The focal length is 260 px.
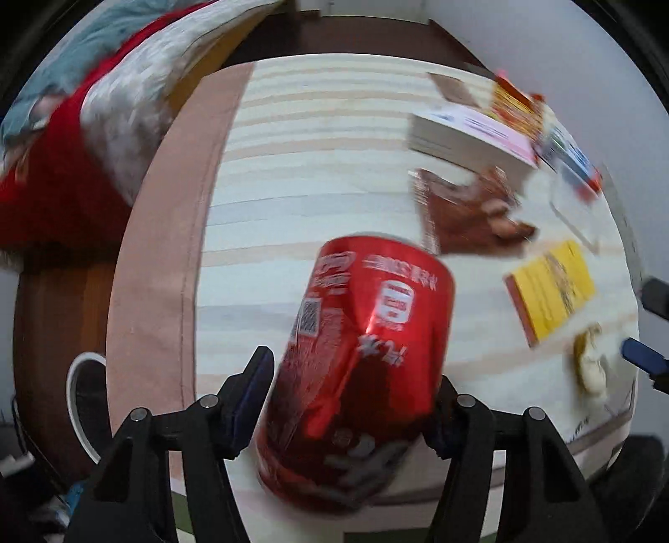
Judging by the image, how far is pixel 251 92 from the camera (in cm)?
21.4

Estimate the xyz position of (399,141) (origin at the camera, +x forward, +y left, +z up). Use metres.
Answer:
(0.190, -0.053, 0.121)

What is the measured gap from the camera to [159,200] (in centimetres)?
17.4

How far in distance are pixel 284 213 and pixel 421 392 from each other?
0.462ft

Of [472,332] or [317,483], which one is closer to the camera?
[317,483]

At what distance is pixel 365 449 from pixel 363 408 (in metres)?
0.016

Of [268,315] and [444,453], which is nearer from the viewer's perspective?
[444,453]

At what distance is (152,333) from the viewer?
0.143 metres

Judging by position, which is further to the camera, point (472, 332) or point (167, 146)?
point (167, 146)

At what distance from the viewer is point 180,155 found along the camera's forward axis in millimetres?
189

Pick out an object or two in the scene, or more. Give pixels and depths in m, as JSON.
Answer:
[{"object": "red foil-wrapped cylindrical snack can", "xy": [360, 368], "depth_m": 0.069}, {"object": "striped cream worktop", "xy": [293, 176], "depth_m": 0.177}]

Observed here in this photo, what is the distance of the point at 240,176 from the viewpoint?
17.8cm

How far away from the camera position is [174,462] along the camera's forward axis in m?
0.118

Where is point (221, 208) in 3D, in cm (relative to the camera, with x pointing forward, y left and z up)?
(17.0, 8.5, 5.5)

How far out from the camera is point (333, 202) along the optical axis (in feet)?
0.559

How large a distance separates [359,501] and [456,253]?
0.155 metres

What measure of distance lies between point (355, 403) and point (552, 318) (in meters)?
0.165

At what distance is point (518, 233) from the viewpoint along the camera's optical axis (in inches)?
5.73
